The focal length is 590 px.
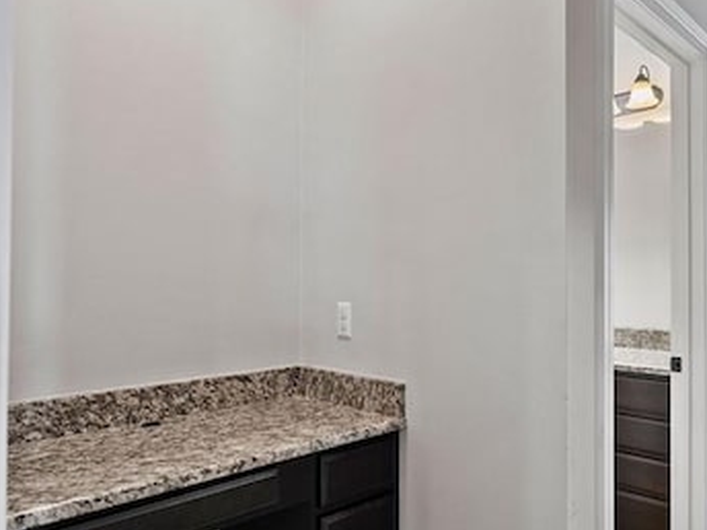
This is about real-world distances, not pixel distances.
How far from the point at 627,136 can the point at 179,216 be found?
96.0 inches

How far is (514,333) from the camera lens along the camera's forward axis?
4.84ft

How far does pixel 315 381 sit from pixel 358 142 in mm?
827

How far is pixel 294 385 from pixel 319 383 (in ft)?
0.38

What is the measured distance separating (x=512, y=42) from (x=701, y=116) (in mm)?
1000

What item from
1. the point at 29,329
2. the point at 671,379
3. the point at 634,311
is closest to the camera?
the point at 29,329

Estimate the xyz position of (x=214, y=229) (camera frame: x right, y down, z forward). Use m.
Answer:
(-0.42, -0.11, 2.04)

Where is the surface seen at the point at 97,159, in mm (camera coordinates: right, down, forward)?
(-689, -294, 1840)

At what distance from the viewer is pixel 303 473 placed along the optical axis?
1.59 meters

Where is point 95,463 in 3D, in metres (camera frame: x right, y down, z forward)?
(-0.57, 0.46, 1.50)

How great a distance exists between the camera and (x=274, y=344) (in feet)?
7.06

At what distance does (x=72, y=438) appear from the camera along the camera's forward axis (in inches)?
68.1

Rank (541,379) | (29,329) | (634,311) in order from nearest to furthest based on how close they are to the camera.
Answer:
(541,379), (29,329), (634,311)

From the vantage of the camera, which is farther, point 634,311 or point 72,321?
point 634,311

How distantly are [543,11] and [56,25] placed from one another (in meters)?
1.29

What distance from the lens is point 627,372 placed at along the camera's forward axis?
234cm

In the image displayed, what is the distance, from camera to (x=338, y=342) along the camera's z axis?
205 centimetres

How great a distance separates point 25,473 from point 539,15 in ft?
5.22

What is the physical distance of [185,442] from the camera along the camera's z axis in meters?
1.64

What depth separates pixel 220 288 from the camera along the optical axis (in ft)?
6.74

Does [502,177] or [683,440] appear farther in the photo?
[683,440]

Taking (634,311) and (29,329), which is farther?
(634,311)

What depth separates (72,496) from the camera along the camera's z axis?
1292 millimetres
